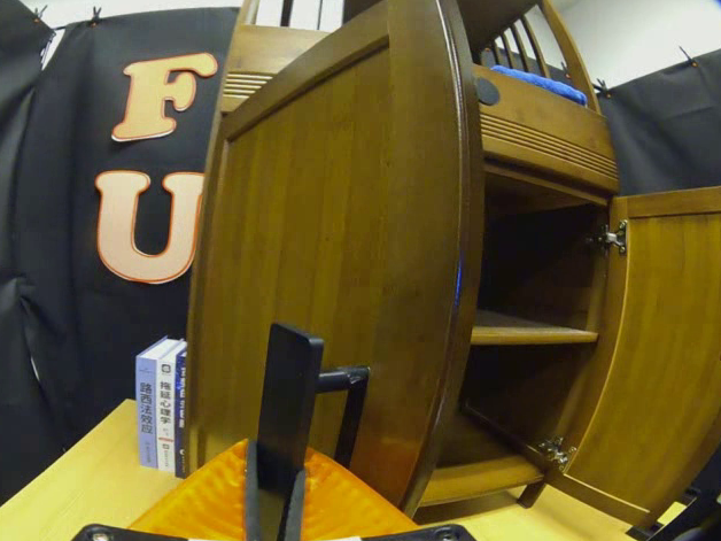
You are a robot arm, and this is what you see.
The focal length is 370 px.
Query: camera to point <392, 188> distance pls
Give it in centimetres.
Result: 15.0 centimetres
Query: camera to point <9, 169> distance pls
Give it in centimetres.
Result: 59.6 centimetres
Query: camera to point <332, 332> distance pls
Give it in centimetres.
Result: 18.0 centimetres
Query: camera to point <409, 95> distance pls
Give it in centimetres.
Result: 14.1 centimetres
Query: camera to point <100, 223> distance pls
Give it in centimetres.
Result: 76.1 centimetres
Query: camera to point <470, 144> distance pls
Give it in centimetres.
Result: 12.1 centimetres
